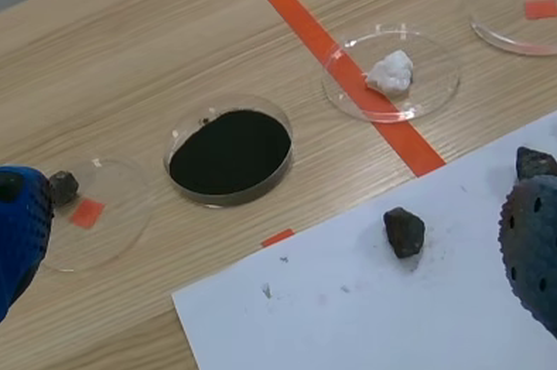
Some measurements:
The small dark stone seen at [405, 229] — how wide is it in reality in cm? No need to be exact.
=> ~2 cm
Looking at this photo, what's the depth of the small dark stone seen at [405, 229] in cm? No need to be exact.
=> ~30 cm
